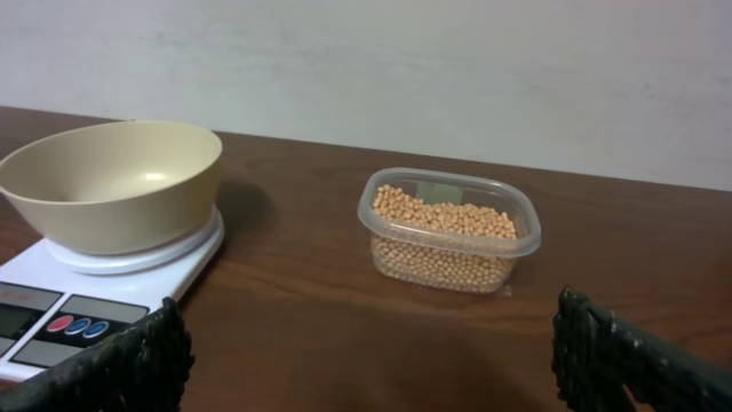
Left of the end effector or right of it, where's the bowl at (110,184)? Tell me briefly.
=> In this image, the bowl at (110,184) sits on the gripper's left.
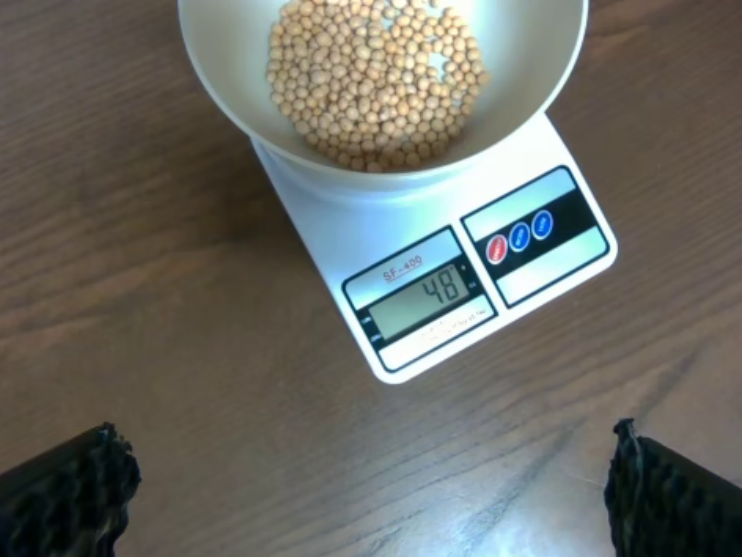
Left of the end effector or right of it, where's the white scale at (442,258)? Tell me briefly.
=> In this image, the white scale at (442,258) sits on the gripper's right.
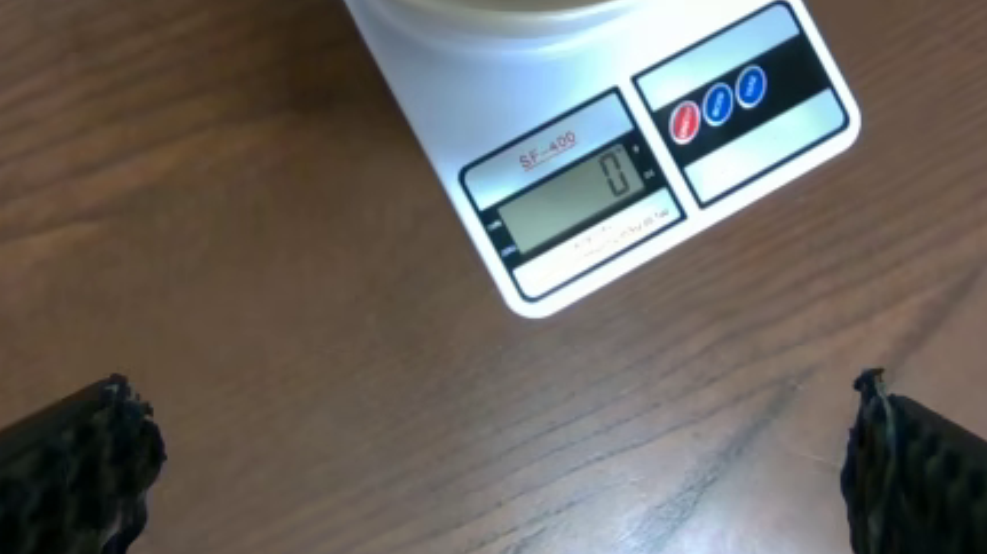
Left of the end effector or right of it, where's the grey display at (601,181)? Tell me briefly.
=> In this image, the grey display at (601,181) sits on the gripper's right.
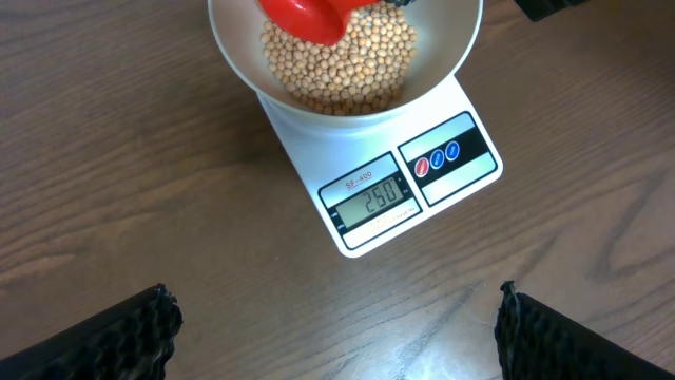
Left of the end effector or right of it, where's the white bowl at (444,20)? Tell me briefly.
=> In this image, the white bowl at (444,20) sits on the gripper's right.
